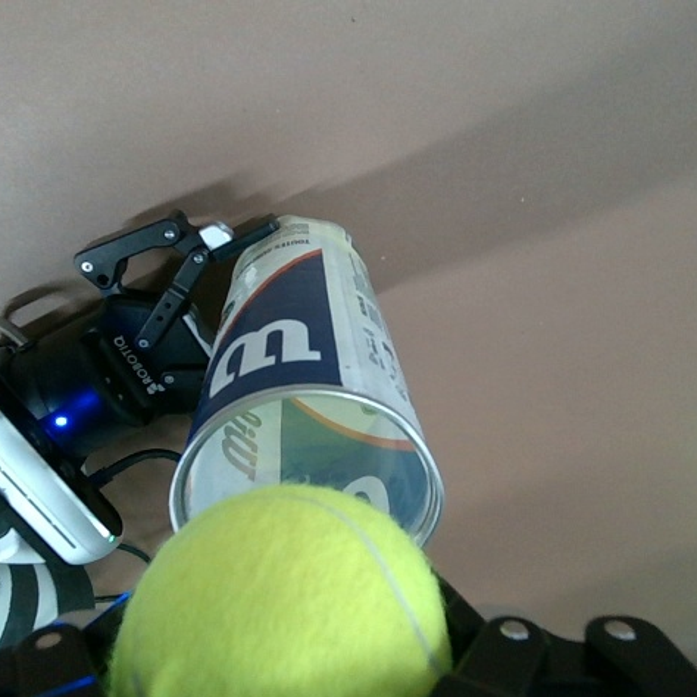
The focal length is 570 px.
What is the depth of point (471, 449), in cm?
43.4
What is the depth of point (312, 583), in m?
0.10
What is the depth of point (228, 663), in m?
0.09
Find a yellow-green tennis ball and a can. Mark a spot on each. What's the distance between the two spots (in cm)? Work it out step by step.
Yellow-green tennis ball: pixel (290, 594), depth: about 9.8 cm
Can: pixel (306, 403), depth: about 16.2 cm
Offset in the image plane: about 2.8 cm
Depth offset = 16.2 - 9.8 = 6.4 cm
Distance = sqrt(offset in the image plane^2 + depth offset^2) = sqrt(2.8^2 + 6.4^2) = 7.0 cm
